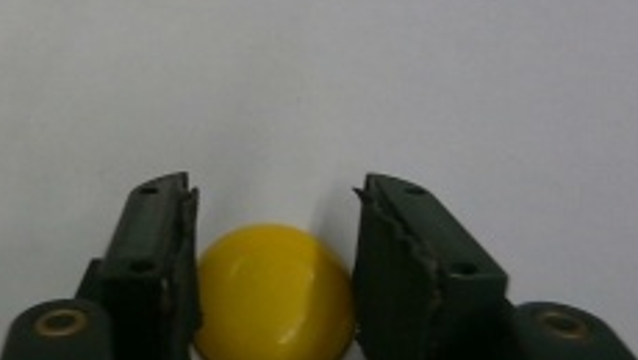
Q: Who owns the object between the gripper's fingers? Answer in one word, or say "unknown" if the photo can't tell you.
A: Unknown
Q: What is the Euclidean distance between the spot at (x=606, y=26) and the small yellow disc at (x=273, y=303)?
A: 4.1 inches
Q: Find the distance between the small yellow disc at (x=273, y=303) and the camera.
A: 3.5 inches
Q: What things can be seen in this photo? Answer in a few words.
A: Two black gripper fingers, a rounded yellow object, a pale surface
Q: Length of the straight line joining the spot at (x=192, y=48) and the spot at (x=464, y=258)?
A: 3.1 inches
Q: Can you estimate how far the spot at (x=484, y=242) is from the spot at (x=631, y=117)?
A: 1.8 inches
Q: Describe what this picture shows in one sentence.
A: A rounded, shiny yellow object sits between the two black fingers of a gripper, against a plain pale grey surface.
